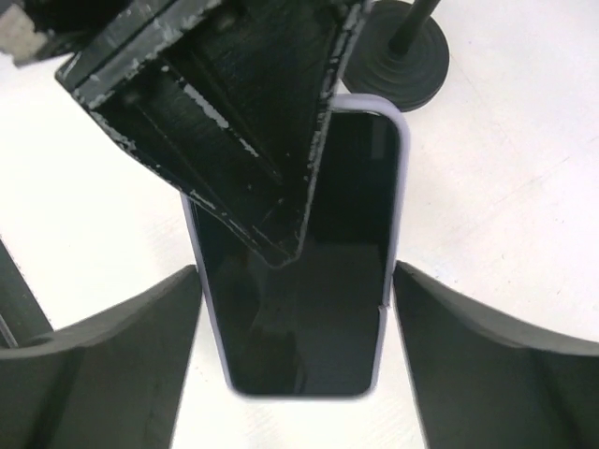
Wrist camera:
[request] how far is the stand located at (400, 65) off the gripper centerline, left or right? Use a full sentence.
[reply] Seen from the wrist camera, the stand located at (400, 65) is offset from the fingertips by 94 mm right.
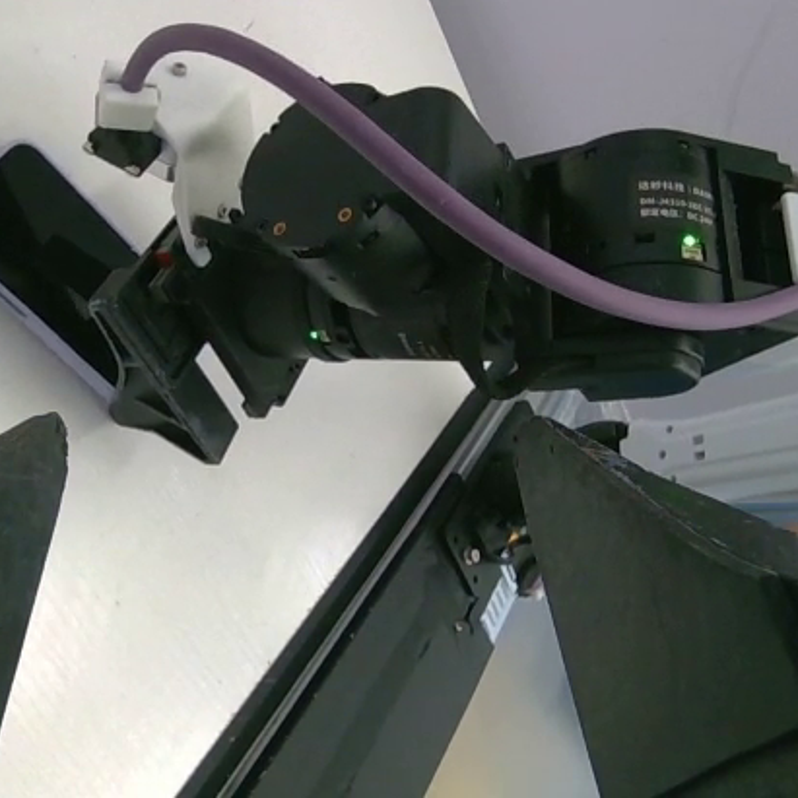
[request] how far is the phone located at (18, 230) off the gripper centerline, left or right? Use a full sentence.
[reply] Seen from the wrist camera, the phone located at (18, 230) is offset from the fingertips by 134 mm left.
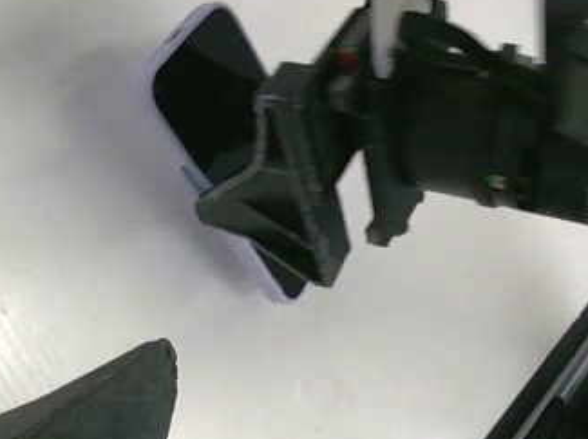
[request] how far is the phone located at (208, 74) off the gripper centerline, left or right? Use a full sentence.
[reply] Seen from the wrist camera, the phone located at (208, 74) is offset from the fingertips by 83 mm left.
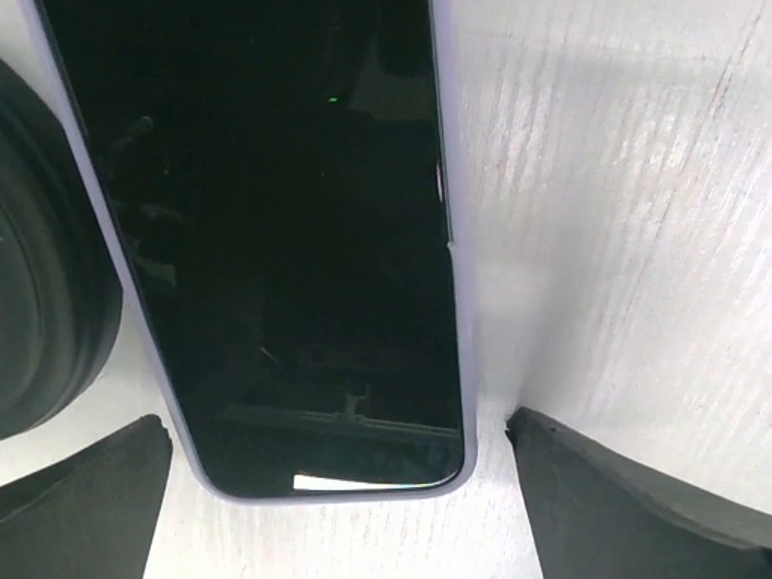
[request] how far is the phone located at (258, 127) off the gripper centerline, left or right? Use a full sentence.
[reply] Seen from the wrist camera, the phone located at (258, 127) is offset from the fingertips by 15 mm left.
